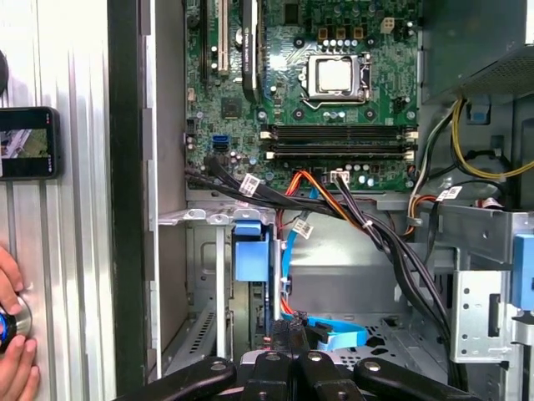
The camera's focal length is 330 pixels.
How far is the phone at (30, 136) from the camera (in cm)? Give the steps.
True span: about 7.8 cm
Edge pixels: (30, 108), (30, 179)
Span in the image = 179 - 108 = 71 px
Distance = focal length * true span / span in the image = 330 * 7.8 / 71 = 36.3 cm
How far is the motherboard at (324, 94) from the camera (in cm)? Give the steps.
True span: about 24.2 cm
Edge pixels: (187, 94), (417, 95)
Span in the image = sqrt((417 - 187)^2 + (95 - 94)^2) = 230 px
Distance = focal length * true span / span in the image = 330 * 24.2 / 230 = 34.7 cm
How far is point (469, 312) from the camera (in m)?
0.21
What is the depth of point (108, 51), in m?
0.19
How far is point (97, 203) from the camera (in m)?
0.38
